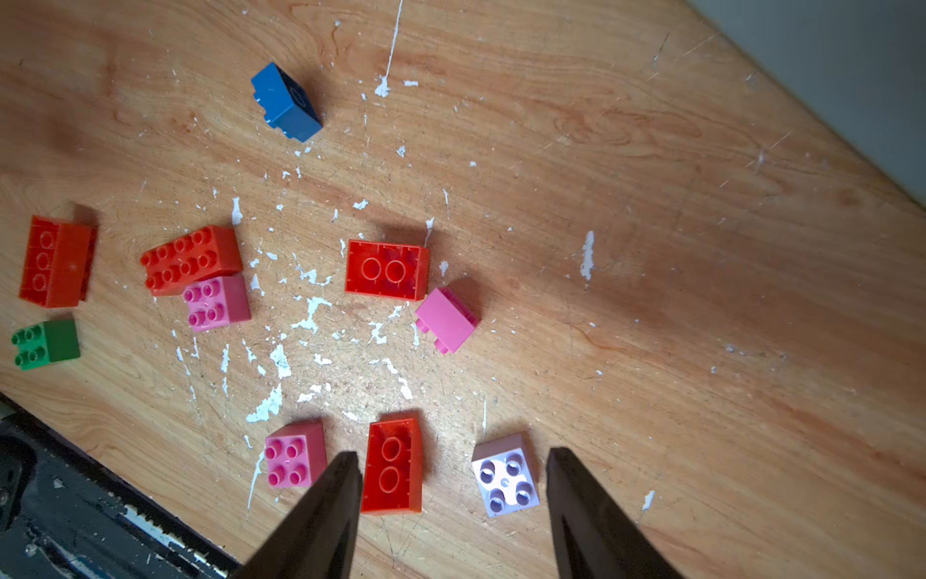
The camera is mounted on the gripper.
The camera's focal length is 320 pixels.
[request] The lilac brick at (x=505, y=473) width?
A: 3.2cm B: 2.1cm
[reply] A
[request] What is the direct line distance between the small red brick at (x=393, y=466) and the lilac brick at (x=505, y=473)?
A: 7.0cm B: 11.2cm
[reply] A
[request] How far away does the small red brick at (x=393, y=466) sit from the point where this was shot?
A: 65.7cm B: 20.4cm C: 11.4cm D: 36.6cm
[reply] B
